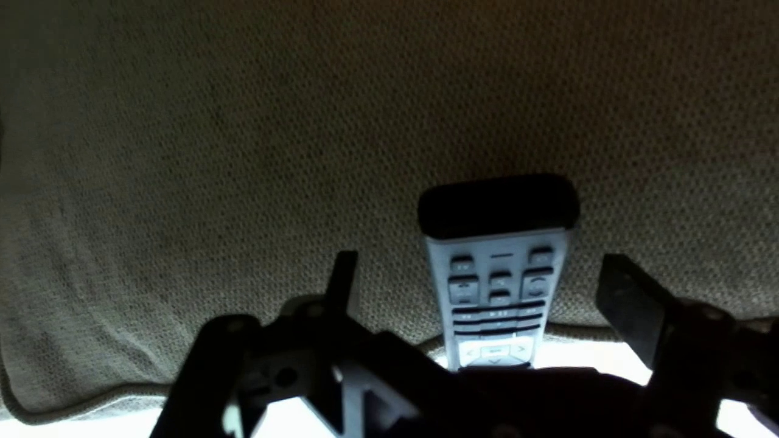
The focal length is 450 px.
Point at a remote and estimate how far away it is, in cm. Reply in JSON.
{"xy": [496, 222], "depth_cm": 14.1}
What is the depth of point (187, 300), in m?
0.230
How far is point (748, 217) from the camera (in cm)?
17.1
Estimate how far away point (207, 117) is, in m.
0.214
